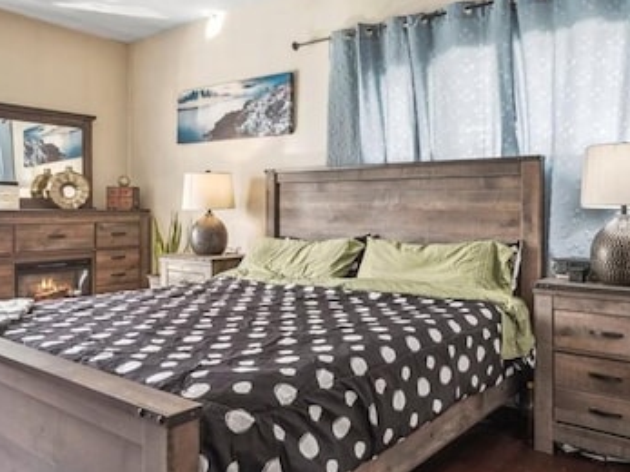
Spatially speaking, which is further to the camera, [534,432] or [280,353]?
[534,432]

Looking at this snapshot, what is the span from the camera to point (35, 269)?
4.63 metres

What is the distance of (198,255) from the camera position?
427 cm

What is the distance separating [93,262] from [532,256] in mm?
3630

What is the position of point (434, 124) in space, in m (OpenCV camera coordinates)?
(0.70, -0.65, 3.25)

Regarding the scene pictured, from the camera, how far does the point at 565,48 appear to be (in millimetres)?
2731

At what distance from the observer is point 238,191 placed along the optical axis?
455 cm

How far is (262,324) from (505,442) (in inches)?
51.4

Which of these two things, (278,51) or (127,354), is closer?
(127,354)

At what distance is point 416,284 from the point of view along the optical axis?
2808mm

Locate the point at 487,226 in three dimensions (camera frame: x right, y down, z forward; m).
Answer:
(0.92, -0.05, 2.97)

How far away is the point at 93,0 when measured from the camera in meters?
4.45

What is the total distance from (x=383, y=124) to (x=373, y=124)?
8cm

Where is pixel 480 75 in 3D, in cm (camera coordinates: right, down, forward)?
(92, -89, 307)

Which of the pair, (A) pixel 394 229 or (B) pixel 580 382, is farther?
(A) pixel 394 229

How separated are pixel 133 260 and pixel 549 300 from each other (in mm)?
3799

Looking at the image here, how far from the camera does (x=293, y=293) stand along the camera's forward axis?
295cm

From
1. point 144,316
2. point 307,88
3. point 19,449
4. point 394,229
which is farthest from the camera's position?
point 307,88

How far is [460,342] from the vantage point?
7.21 feet

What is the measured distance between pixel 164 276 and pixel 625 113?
3222 mm

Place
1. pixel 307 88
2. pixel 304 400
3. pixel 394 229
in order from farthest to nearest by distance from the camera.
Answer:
1. pixel 307 88
2. pixel 394 229
3. pixel 304 400

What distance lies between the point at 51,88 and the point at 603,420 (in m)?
4.82

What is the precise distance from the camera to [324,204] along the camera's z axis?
12.3 ft
